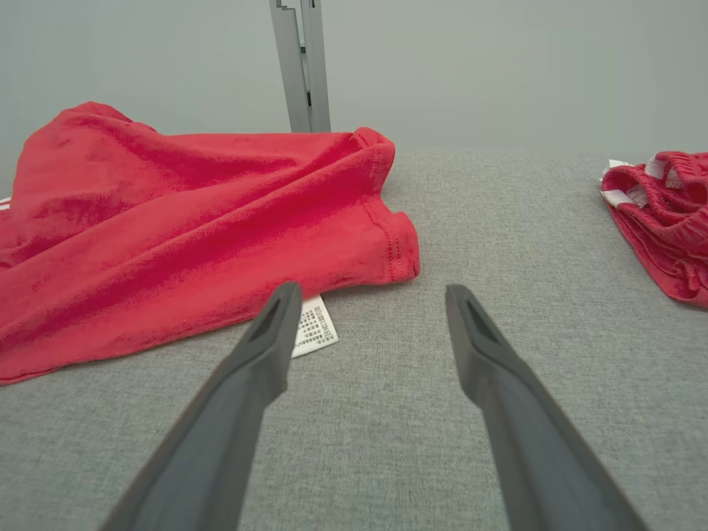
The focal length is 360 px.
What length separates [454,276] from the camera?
22.2 cm

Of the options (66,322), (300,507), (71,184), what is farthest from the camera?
(71,184)

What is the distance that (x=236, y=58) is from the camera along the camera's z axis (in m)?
0.62

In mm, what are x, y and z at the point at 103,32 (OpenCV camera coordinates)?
(-431, -402, 612)

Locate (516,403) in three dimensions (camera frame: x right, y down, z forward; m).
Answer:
(0.031, 0.027, 0.069)

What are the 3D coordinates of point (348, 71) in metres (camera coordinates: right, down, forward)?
(-0.009, -0.331, 0.618)

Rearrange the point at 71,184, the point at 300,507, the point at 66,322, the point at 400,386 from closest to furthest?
the point at 300,507 → the point at 400,386 → the point at 66,322 → the point at 71,184

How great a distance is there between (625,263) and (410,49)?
0.51 m

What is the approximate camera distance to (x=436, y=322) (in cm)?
19.6

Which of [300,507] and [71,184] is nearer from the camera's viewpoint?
[300,507]

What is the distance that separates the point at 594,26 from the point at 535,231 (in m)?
0.51

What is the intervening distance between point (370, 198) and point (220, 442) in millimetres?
228

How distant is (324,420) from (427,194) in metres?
0.20

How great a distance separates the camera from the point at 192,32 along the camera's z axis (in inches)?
23.68

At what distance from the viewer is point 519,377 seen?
73 mm

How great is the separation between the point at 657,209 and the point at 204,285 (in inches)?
11.38

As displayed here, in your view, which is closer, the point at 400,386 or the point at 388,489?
the point at 388,489

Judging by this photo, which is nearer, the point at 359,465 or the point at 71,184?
the point at 359,465

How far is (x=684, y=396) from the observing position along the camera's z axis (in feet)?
0.53

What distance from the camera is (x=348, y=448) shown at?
0.15 meters

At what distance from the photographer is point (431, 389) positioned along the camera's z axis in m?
0.17

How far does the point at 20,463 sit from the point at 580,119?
2.613ft

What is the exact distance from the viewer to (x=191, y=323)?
19.5cm
